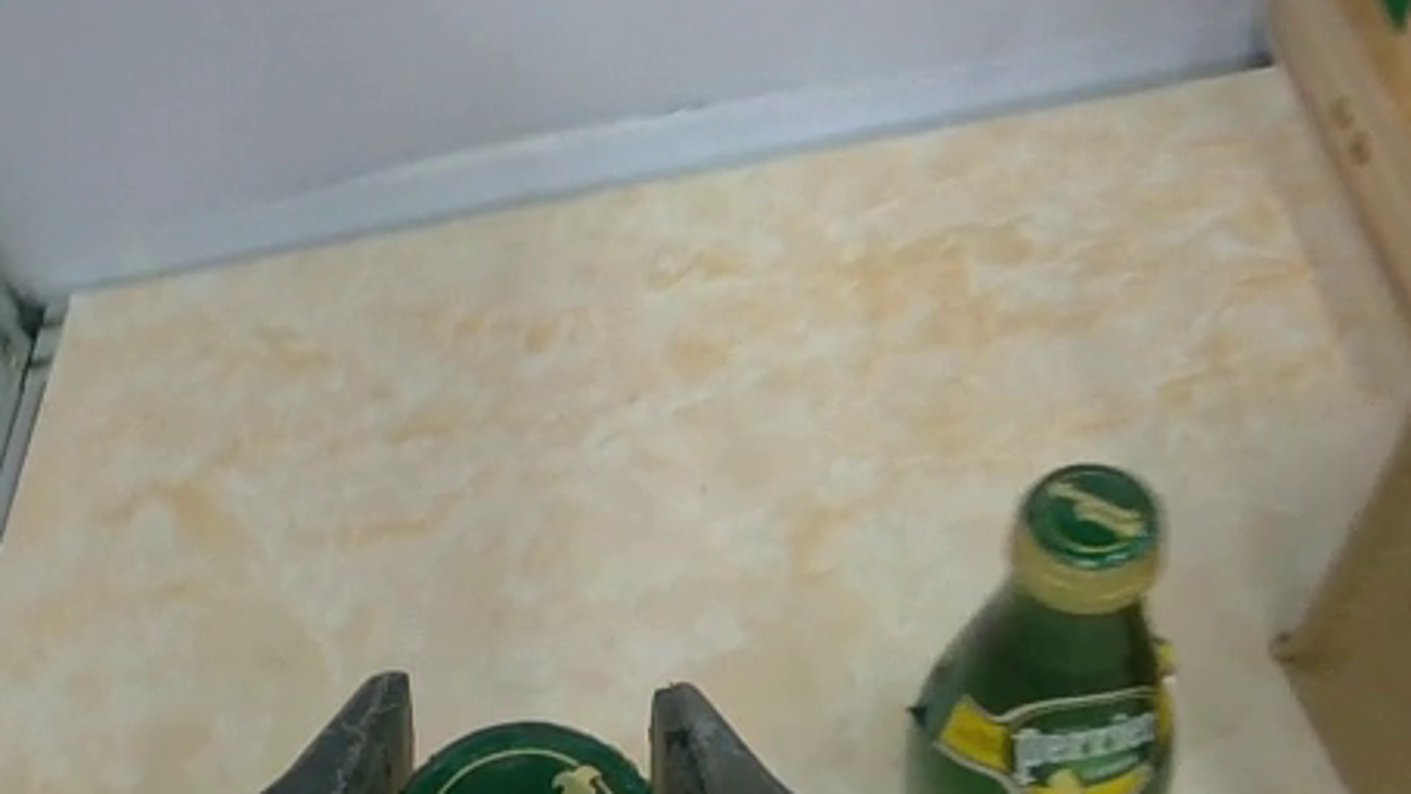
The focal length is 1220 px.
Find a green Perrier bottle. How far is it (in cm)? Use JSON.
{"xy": [1043, 739], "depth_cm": 27.4}
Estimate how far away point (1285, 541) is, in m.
0.414
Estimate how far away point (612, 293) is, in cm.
55.6
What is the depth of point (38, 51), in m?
0.577
